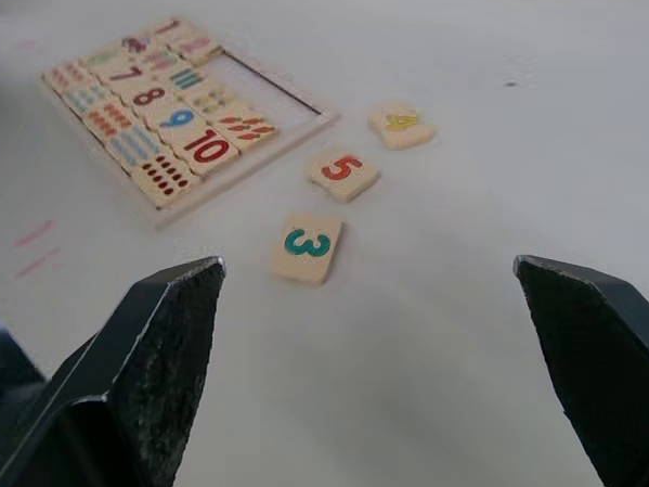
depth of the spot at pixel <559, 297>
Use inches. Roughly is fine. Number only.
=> 3
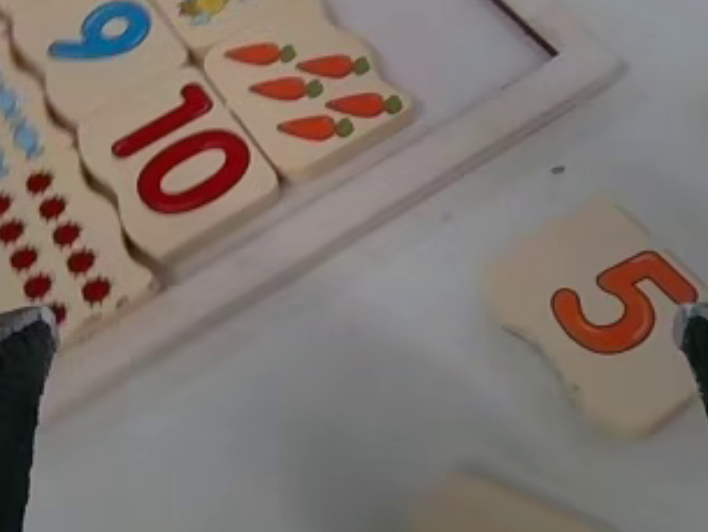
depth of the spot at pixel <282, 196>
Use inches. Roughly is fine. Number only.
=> 6
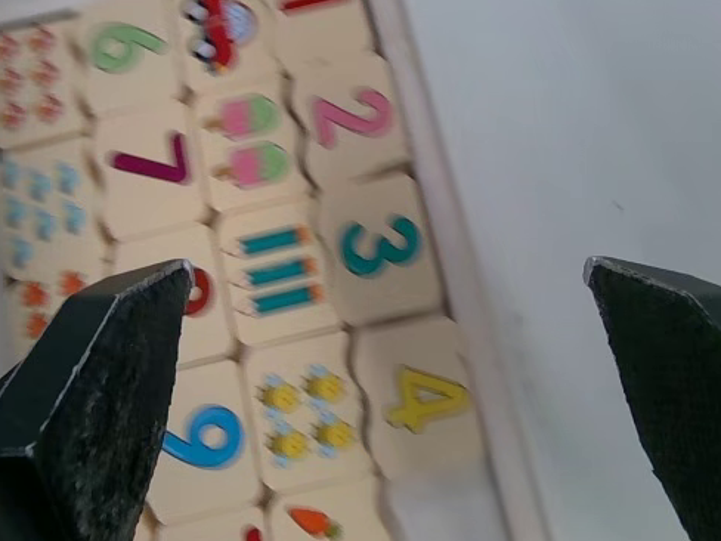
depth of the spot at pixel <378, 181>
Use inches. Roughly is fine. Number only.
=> 6
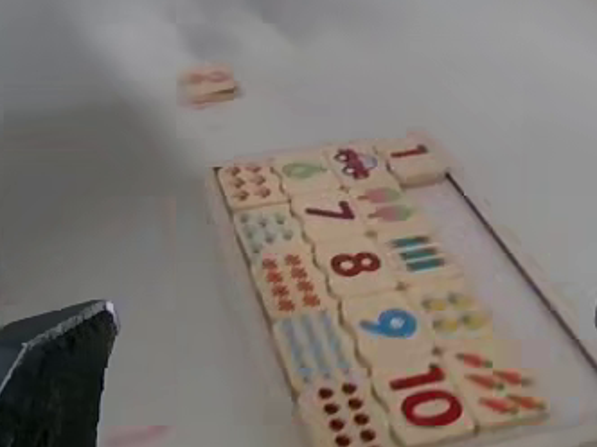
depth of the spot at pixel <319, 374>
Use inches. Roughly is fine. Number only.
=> 10
